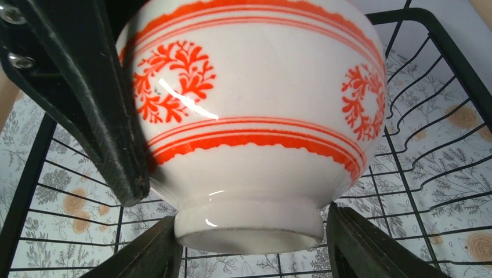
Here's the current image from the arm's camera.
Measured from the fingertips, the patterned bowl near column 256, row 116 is 51 mm away.
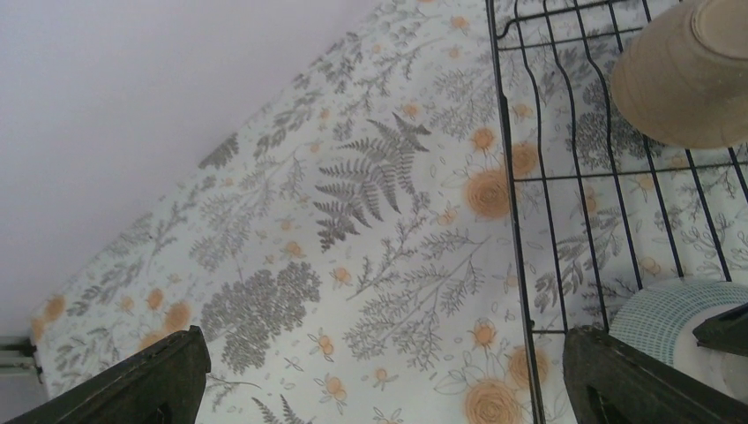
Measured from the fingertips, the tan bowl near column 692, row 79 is 286 mm away.
